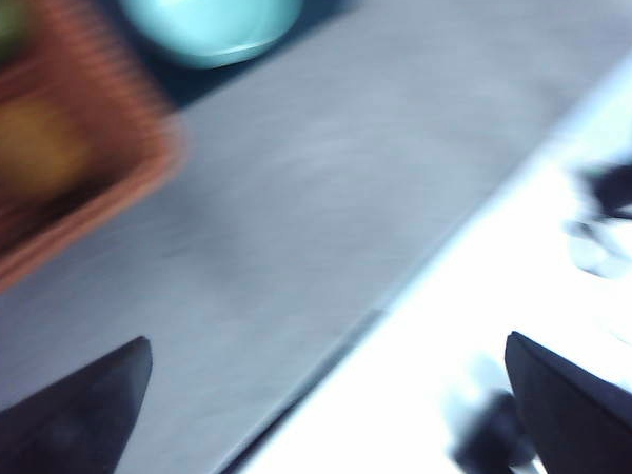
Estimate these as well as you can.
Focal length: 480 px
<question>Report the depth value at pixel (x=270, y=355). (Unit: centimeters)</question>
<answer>39.5 centimeters</answer>
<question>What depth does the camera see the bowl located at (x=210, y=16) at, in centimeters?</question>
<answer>45.3 centimeters</answer>
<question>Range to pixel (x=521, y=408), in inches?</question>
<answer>4.3 inches</answer>
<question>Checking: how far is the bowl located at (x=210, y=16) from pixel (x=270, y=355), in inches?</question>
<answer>12.5 inches</answer>
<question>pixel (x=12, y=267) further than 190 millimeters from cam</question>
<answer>Yep</answer>
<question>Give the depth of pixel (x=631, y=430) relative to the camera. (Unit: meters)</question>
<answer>0.075 meters</answer>
